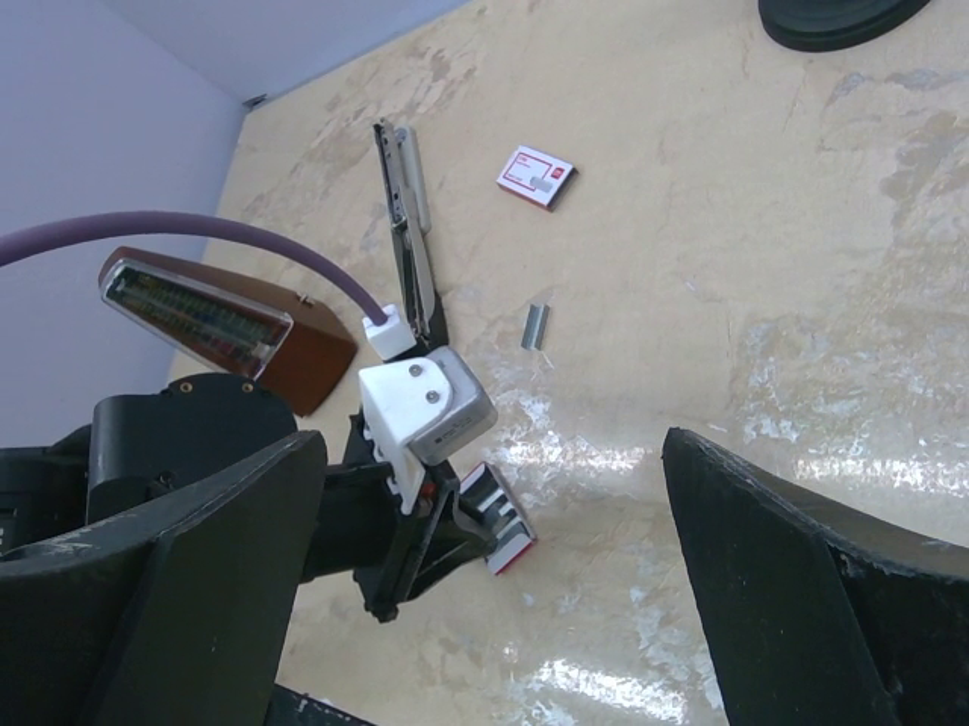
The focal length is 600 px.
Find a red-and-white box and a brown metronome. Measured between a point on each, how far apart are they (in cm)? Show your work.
Red-and-white box: pixel (536, 177), depth ≈ 49.2 cm
Brown metronome: pixel (247, 325), depth ≈ 51.3 cm
Offset across the image ≈ 27.6 cm
Depth offset = 51.3 − 49.2 = 2.1 cm
Total distance = √(offset across the image² + depth offset²) = √(27.6² + 2.1²) = 27.7 cm
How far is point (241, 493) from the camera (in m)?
0.10
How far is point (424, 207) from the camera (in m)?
0.57
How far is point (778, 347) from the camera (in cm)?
35.5
